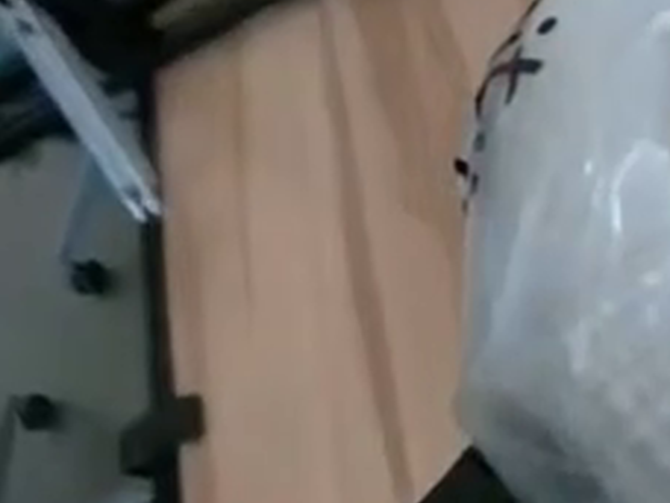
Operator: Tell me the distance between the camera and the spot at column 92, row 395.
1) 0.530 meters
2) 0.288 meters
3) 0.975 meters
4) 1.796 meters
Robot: 4)
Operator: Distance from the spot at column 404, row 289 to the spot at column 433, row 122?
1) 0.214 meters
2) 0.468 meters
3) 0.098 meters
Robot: 3)
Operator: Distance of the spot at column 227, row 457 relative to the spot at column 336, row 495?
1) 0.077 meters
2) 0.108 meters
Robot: 1)
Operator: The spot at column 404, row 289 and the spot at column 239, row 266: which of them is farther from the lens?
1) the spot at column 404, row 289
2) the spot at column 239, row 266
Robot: 2)
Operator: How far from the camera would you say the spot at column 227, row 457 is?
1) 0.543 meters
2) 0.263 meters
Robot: 1)
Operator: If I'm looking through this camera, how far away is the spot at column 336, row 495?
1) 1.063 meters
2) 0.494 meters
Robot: 2)
